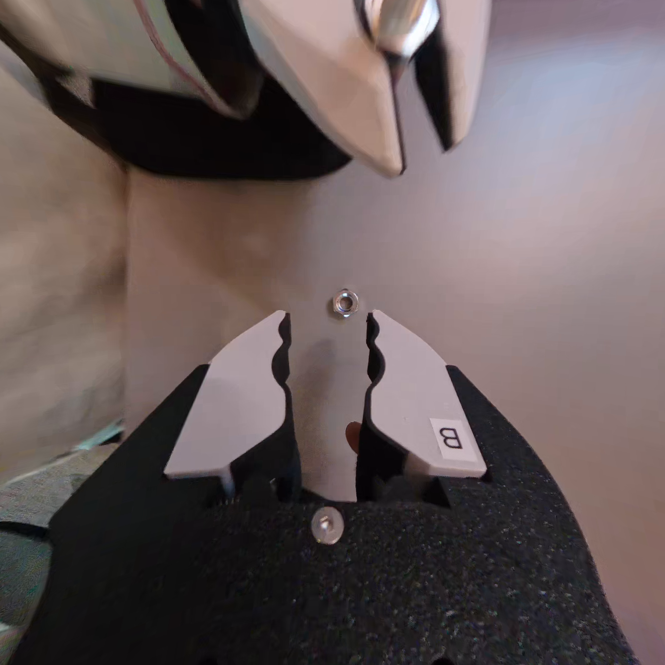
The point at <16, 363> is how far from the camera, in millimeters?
~158 mm
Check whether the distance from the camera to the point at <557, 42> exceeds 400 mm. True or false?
false
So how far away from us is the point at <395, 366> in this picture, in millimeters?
~93 mm
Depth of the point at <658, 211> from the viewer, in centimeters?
~17.1 cm
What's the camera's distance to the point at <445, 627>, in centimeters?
~3.9 cm
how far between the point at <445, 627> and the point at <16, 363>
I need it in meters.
~0.229 m
